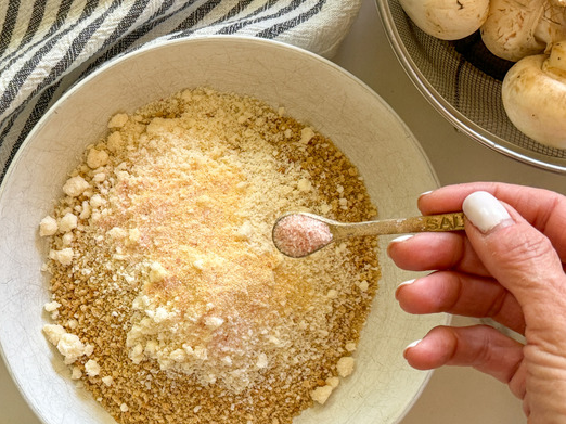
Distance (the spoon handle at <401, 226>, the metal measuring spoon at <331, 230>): 1.1 inches
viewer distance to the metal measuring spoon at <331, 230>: 18.2 inches
